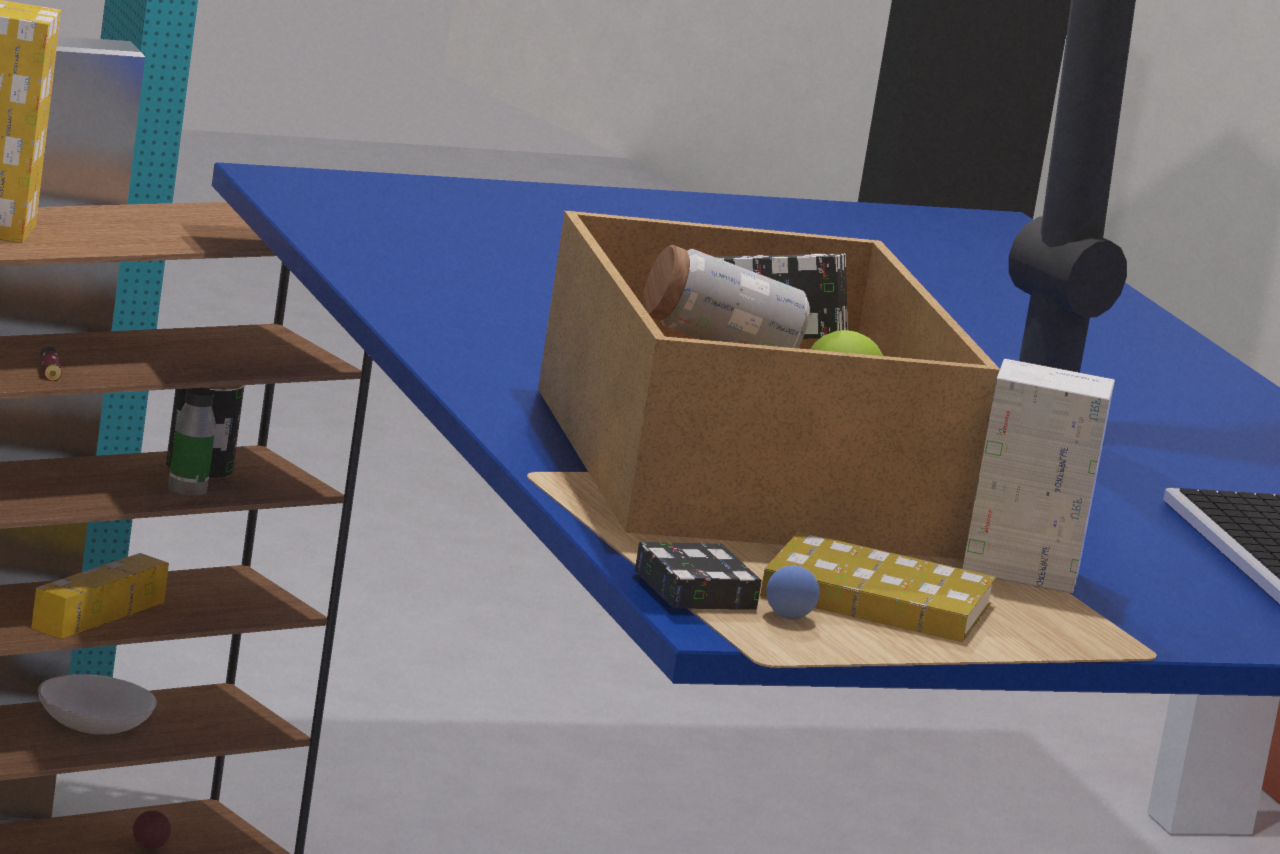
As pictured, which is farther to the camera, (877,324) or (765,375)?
(877,324)

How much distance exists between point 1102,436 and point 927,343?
0.264 m

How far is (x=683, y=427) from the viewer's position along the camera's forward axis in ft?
12.686

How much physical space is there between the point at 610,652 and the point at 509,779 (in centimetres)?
52.2

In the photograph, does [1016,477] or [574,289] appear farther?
[574,289]

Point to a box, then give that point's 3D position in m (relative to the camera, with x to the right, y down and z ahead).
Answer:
(1038, 475), at (0.334, 0.041, 3.887)

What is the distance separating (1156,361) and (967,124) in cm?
162.0

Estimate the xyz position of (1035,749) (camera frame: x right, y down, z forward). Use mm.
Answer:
(505, 412, 5927)

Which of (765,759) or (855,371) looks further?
(765,759)

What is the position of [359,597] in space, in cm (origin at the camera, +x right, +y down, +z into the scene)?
(-36.8, 22.4, 609.5)

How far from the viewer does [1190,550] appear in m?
4.087

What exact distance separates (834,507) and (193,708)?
1457 millimetres

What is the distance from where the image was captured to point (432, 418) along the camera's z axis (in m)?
4.199

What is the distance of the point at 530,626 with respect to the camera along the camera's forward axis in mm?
6088

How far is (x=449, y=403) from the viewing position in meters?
4.176

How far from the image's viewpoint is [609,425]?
3.972 meters

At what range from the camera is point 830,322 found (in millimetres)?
4104

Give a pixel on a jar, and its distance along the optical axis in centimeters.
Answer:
(723,301), 400.7 centimeters

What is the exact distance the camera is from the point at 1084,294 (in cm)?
431.9
